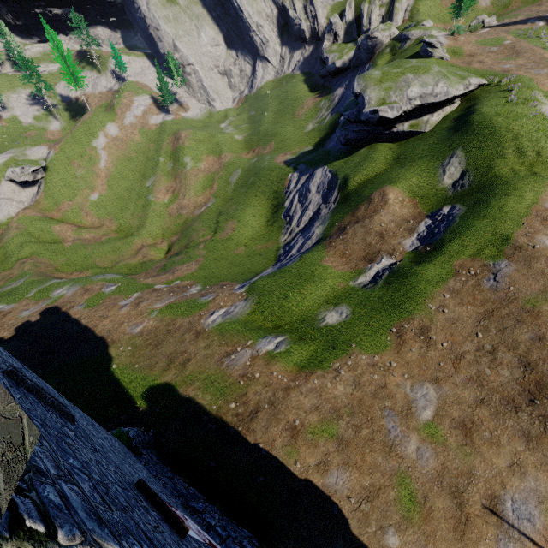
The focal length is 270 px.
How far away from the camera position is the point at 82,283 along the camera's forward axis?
112ft

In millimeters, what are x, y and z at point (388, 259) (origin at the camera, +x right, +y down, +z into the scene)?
(9758, -1206, 23391)

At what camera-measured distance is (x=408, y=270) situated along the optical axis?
20812 mm

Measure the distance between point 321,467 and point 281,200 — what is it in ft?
121

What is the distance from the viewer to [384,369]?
645 inches

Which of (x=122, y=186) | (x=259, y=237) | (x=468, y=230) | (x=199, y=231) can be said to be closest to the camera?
(x=468, y=230)

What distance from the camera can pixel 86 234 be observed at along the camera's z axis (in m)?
51.0

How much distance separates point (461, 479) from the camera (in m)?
12.0

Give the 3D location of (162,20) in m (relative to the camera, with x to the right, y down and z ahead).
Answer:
(-26.86, -60.83, 65.88)

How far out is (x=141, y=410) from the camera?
1845cm

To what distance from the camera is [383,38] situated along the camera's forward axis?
149 ft

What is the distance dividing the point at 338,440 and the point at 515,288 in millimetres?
13921

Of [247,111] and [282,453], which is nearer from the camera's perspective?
[282,453]

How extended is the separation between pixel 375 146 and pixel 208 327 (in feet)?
96.6

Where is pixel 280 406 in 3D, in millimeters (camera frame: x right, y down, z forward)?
(370, 7616, 15773)

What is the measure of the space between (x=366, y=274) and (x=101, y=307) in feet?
89.5

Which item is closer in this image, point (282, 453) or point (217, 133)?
point (282, 453)

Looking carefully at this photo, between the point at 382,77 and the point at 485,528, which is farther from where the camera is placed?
the point at 382,77

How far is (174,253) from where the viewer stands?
1800 inches

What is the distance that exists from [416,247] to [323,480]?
60.5 ft

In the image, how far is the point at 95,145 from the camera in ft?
197

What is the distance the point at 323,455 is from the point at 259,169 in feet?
151

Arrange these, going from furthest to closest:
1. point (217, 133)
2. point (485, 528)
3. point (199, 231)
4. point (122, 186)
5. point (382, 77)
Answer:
point (217, 133) → point (122, 186) → point (199, 231) → point (382, 77) → point (485, 528)
